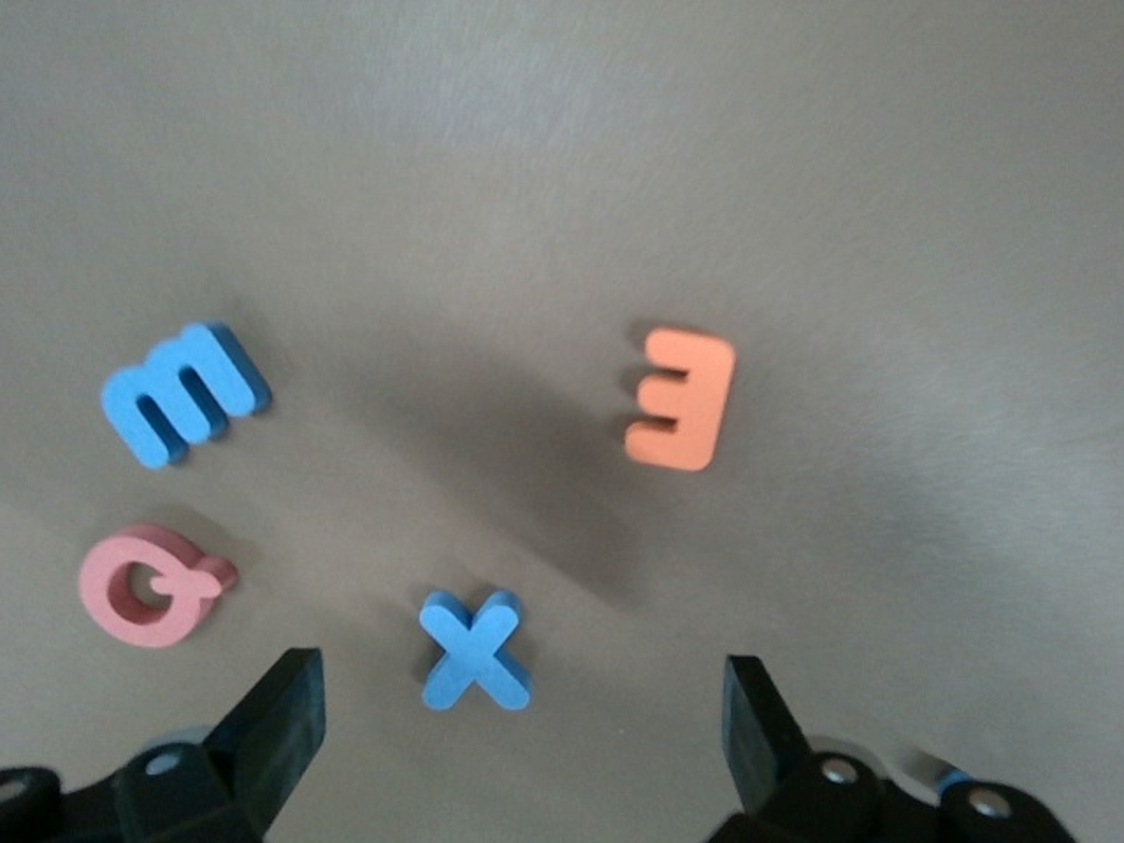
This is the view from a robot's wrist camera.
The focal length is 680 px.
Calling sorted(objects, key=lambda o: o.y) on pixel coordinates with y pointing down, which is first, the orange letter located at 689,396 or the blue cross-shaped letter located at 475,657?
the orange letter

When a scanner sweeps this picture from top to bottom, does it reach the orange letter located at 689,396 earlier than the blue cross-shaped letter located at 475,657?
yes

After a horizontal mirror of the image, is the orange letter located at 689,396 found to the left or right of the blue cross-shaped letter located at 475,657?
left

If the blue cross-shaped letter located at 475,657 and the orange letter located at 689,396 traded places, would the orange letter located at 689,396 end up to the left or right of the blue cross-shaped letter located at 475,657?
left

